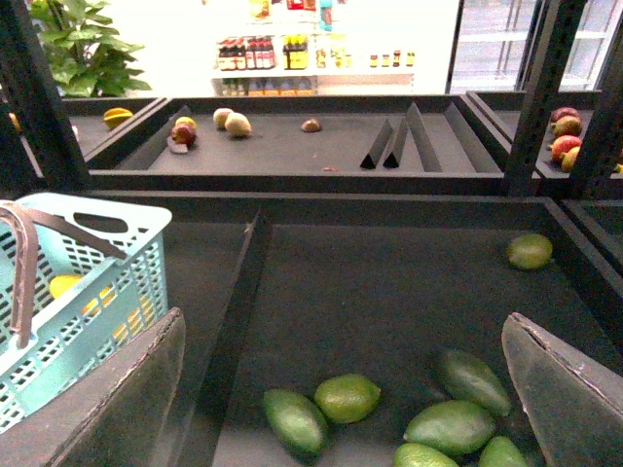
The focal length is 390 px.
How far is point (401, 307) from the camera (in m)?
0.671
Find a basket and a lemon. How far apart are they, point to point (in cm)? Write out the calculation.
Basket: pixel (118, 299), depth ≈ 48.7 cm
Lemon: pixel (347, 398), depth ≈ 48.3 cm
Offset in the image plane ≈ 31.4 cm
Depth offset = 48.7 − 48.3 = 0.4 cm
Total distance = √(offset in the image plane² + depth offset²) = √(31.4² + 0.4²) = 31.4 cm
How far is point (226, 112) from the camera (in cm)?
140.4
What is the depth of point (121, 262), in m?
0.467
